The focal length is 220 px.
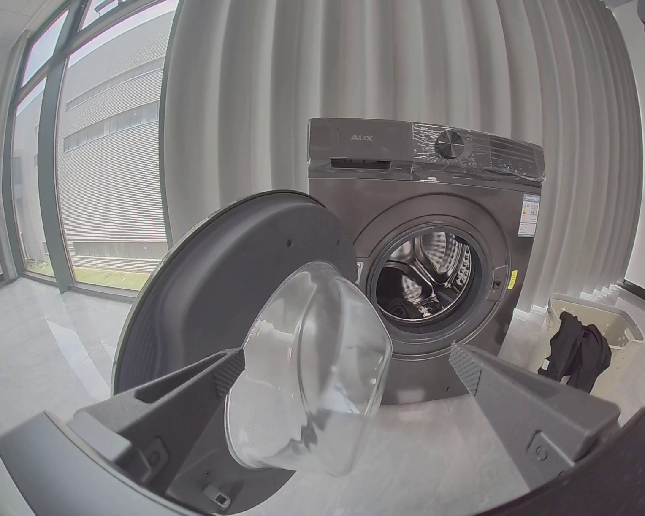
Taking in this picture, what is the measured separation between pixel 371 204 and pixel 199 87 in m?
0.845

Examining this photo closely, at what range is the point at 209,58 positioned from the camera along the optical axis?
0.607 metres

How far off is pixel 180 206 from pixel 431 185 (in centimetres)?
93.5

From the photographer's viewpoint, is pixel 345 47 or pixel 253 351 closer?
pixel 253 351

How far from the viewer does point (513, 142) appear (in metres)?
0.353

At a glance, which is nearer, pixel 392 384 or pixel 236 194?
pixel 392 384

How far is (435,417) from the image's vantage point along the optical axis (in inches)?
22.77

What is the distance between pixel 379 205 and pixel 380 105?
0.568 meters

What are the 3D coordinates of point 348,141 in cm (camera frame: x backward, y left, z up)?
(-39.1, -4.8, 22.6)

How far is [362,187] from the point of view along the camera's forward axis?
0.425m

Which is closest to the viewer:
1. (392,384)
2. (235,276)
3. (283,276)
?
(235,276)

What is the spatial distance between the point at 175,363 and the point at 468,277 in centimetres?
66.3

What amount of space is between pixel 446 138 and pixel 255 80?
2.385 feet

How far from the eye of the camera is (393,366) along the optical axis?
58.2 centimetres

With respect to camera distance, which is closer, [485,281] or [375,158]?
[375,158]

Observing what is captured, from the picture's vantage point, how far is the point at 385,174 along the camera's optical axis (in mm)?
409

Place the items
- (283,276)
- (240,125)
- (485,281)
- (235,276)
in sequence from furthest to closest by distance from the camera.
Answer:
1. (240,125)
2. (485,281)
3. (283,276)
4. (235,276)

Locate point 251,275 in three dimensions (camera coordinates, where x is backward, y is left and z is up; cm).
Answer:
(-17.6, 5.8, -1.4)

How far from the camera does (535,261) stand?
2.938ft

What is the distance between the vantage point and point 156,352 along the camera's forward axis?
119 mm

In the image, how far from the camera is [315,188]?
0.436 m

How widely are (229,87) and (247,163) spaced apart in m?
0.314

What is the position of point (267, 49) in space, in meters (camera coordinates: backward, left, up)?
(-0.604, 0.226, 0.773)
